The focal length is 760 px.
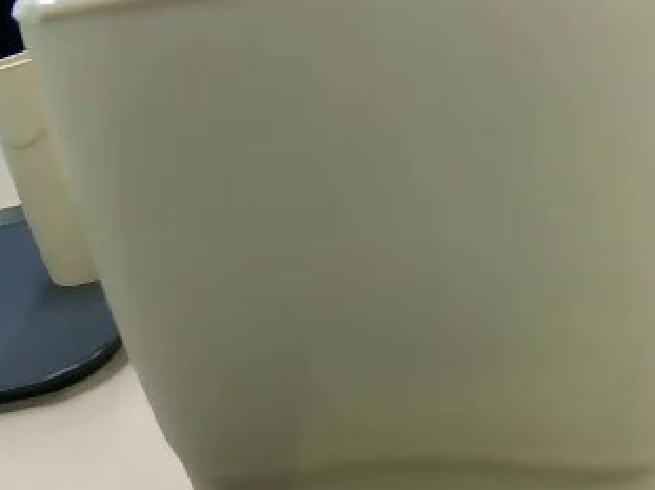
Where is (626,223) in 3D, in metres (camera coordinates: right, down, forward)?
(0.025, -0.002, 0.062)

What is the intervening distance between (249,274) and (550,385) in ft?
0.097

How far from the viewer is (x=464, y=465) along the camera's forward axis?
0.074m

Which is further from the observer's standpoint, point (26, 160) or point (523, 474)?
point (26, 160)

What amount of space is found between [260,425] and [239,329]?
1.2cm

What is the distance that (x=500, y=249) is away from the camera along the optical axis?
0.205 ft

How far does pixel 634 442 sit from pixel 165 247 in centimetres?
5.1

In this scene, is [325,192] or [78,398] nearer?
[325,192]

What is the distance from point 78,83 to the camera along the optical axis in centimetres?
6.6

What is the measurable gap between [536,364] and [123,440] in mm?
305

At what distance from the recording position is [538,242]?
0.204 ft

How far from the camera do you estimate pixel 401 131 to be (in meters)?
0.060

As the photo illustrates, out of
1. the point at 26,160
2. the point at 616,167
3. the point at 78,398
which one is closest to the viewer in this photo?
the point at 616,167

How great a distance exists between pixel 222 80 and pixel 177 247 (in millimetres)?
17

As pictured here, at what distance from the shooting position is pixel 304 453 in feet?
0.256

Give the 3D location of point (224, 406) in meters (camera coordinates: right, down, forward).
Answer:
(-0.011, 0.017, 0.078)

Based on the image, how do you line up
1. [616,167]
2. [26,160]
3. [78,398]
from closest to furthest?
1. [616,167]
2. [78,398]
3. [26,160]

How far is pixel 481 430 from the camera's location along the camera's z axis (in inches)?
2.81

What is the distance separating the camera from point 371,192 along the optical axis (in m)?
0.062

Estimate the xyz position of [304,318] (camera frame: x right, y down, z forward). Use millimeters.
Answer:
(-2, 7, 69)

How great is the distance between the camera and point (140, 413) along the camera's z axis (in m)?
0.358

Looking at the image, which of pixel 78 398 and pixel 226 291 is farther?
pixel 78 398

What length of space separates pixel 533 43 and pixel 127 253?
4.3 cm
